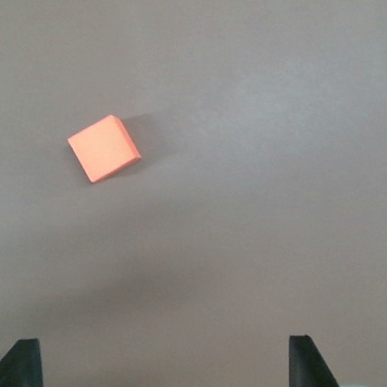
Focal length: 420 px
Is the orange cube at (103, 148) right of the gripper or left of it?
The side of the gripper that the orange cube at (103, 148) is on is the left.

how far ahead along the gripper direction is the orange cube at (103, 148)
Along the gripper's pointing direction, the orange cube at (103, 148) lies ahead of the fingertips by 13.9 inches.

